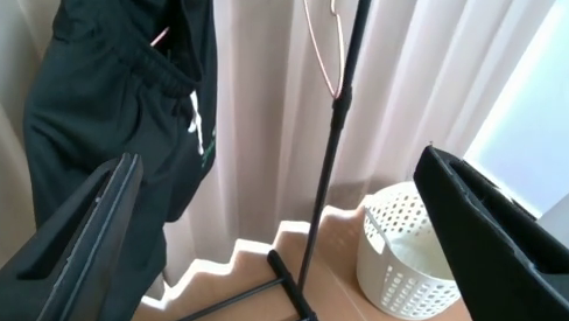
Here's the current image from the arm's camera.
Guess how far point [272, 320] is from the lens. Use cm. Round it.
The depth is 124 centimetres.

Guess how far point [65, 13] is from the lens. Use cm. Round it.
The depth is 37 centimetres.

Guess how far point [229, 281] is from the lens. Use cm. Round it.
The depth is 134 centimetres.

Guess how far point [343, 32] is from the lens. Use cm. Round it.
The depth is 99 centimetres.

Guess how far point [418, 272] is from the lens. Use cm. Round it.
The depth is 104 centimetres.

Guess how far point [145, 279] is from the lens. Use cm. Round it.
The depth is 63 centimetres.

